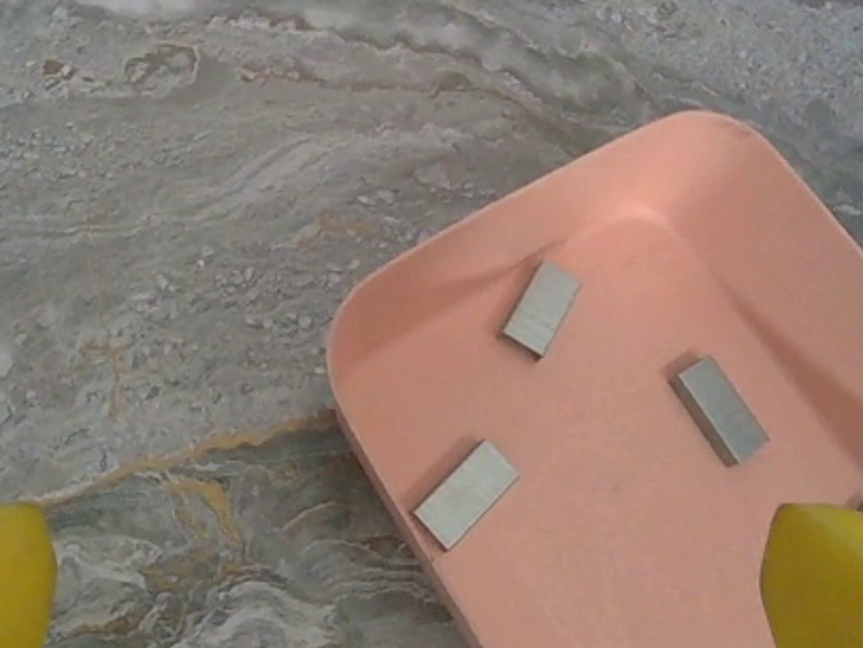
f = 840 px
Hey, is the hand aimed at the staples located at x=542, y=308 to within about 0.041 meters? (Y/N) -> N.
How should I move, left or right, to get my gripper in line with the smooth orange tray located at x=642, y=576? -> Right.
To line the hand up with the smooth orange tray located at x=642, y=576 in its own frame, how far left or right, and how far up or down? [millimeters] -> 59 millimeters to the right / 93 millimeters down.
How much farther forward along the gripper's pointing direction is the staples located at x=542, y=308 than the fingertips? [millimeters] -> About 128 millimeters.
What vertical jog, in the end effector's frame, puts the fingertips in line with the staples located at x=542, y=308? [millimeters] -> 43 millimeters down.
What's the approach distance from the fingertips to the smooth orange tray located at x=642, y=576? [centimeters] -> About 8.1 centimeters.
